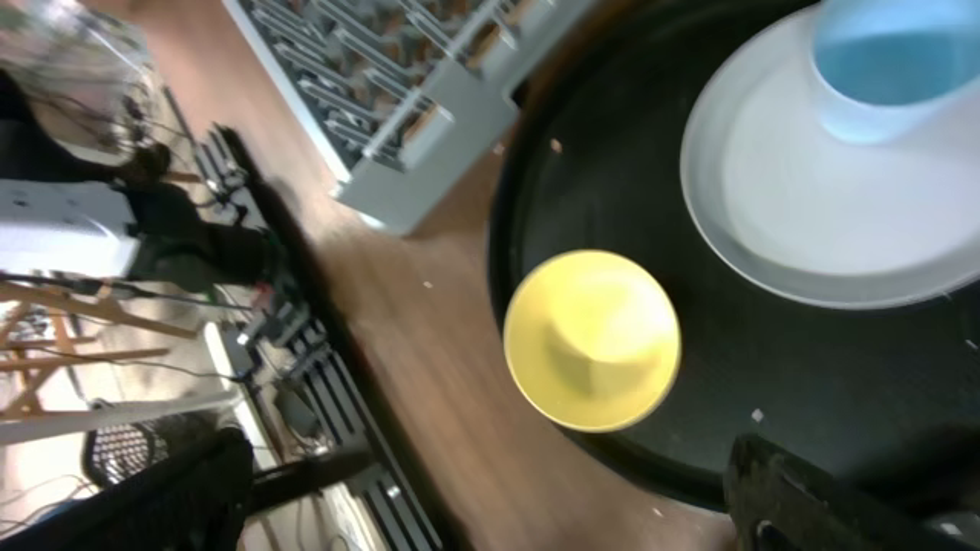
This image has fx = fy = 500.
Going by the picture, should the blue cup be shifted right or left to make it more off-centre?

Right.

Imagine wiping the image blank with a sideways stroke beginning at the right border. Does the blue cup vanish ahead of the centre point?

Yes.

